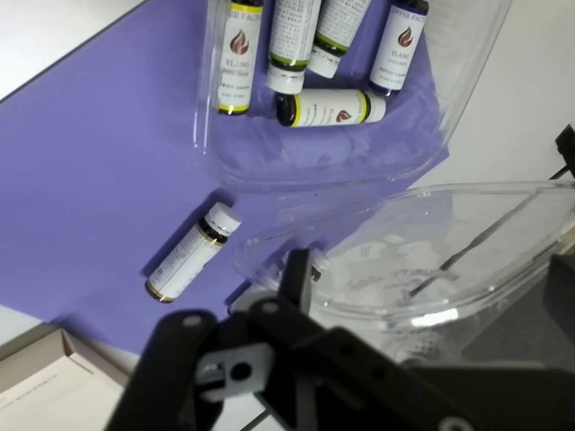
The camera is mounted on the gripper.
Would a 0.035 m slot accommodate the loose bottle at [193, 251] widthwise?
yes
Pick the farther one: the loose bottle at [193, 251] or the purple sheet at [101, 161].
The loose bottle lies farther out.
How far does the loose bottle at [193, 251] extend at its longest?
That's around 0.081 m.
